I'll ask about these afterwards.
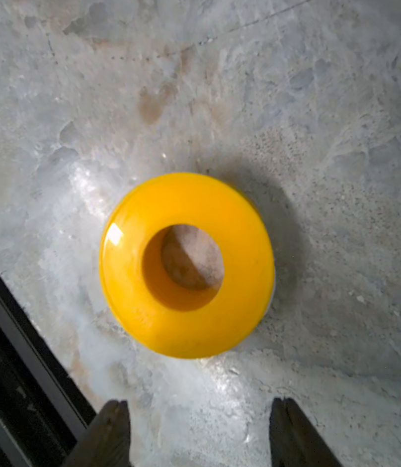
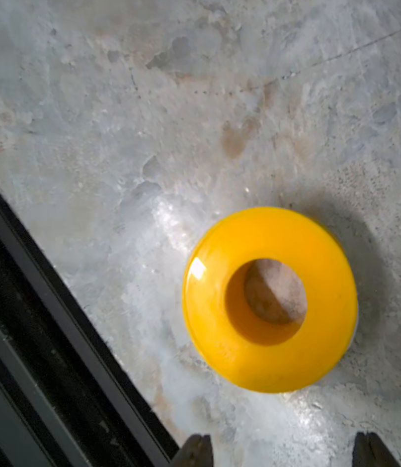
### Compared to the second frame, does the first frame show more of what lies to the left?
No.

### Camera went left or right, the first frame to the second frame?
Left.

